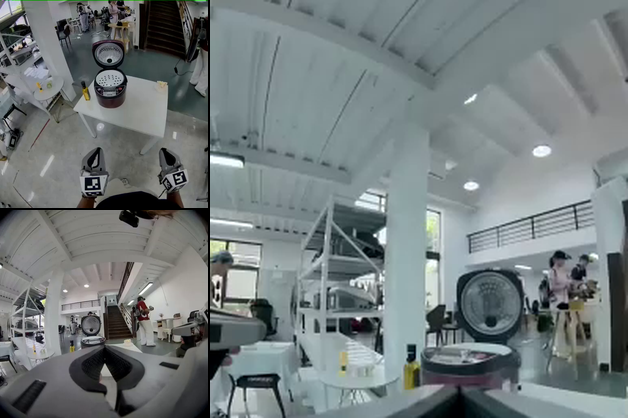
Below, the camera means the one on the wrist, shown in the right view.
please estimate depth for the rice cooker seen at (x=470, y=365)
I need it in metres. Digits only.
0.442
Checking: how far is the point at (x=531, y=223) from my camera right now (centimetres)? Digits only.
667.1
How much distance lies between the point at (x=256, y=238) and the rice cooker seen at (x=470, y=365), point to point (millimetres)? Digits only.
6439
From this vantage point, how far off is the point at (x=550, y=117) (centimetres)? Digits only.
602.7
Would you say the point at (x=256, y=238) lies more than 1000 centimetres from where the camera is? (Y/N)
N
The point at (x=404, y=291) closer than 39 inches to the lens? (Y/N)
N
